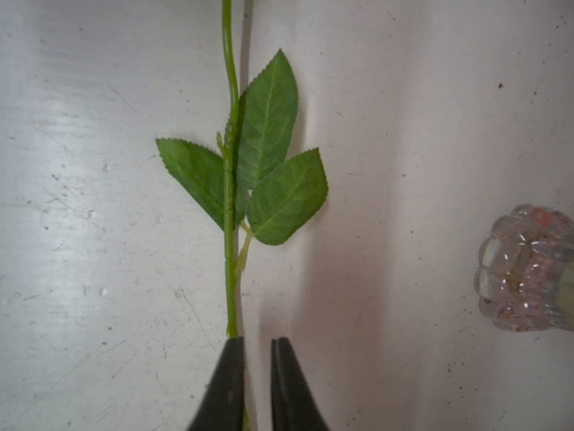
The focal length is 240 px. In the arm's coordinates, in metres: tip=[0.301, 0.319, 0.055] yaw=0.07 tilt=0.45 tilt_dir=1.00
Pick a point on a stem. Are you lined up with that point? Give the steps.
Stem: at (227, 151)
Spot straight below the gripper: (241, 300)
Offset right in the picture ≈ -0.009 m
Offset up in the picture ≈ 0.077 m
Picture right, in the arm's axes = (cos(yaw), sin(yaw)) = (cos(0.07), sin(0.07)) = (0.998, 0.070)
Picture up, in the arm's axes = (-sin(yaw), cos(yaw)) = (-0.070, 0.998)
Move = offset right × picture right + offset up × picture up = -0.009 × (0.998, 0.070) + 0.077 × (-0.070, 0.998) = (-0.014, 0.076) m
Target = tip + move = (0.301, 0.319) + (-0.014, 0.076) = (0.287, 0.395) m
Length of the move = √((-0.014)² + 0.076²) = 0.077 m
Lined up (within 0.02 m)? 0.077 ≥ 0.02, so no
